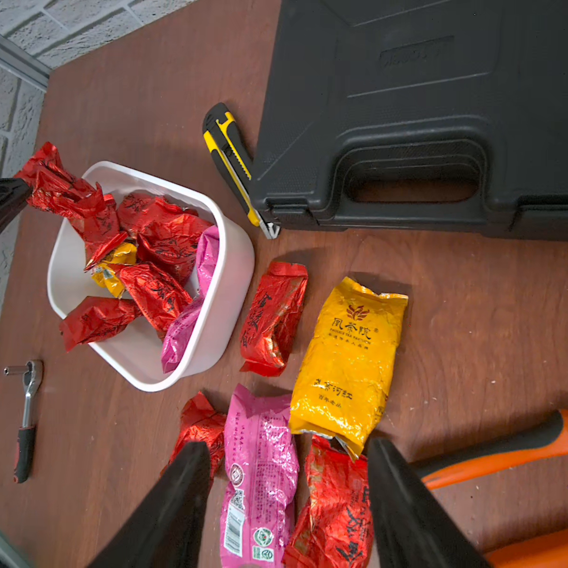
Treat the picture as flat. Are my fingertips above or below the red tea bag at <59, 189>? below
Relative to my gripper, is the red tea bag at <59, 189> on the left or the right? left
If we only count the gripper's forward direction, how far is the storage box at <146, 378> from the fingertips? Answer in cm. 14.7
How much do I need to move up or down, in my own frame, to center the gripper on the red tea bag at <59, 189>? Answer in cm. 2.2 up
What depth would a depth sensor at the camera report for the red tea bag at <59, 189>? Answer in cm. 31.4
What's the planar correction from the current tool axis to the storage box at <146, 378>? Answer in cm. 12.6 left, then 10.6 down
